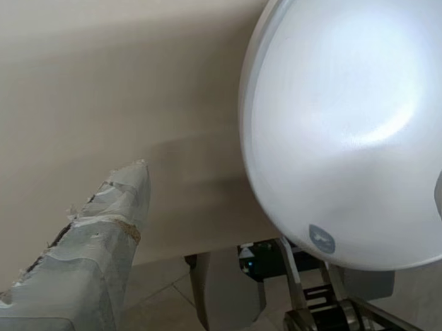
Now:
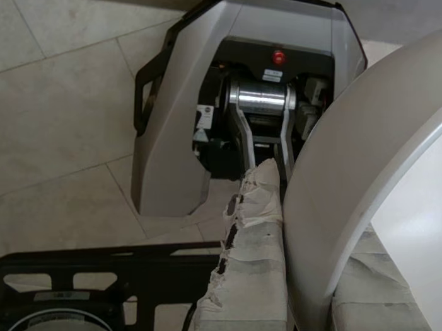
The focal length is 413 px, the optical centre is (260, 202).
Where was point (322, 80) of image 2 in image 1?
hidden
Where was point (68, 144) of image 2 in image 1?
[137, 276]
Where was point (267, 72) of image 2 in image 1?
hidden
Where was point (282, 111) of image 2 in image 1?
hidden
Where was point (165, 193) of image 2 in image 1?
[227, 310]
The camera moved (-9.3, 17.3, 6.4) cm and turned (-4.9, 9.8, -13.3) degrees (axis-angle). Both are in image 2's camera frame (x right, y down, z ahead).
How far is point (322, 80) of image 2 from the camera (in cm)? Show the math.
Match in image 1: hidden, so can't triangulate
Depth ≈ 101.2 cm
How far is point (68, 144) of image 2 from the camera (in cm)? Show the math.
Match in image 1: (137, 276)
Lens distortion: small
With the camera's turn undone = (137, 276) rotated by (4.9, -9.8, 13.3) degrees = (46, 204)
Disparity in y = 204 − 144 = 60 px
Pixels from centre = 204 − 202 = 2 px
Depth = (focal length × move down − pixels from centre × move ahead) / disparity = (413 × 17.3 − 2 × 6.4) / 60 = (7144.9 − 12.8) / 60 = 7132.1 / 60 = 118.9 cm
